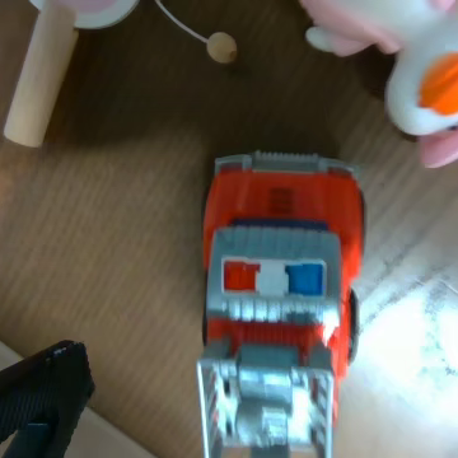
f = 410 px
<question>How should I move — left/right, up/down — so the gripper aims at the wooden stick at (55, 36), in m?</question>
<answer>left 0.089 m, then up 0.073 m</answer>
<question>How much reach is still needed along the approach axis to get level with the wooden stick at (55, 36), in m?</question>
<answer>~0.107 m</answer>
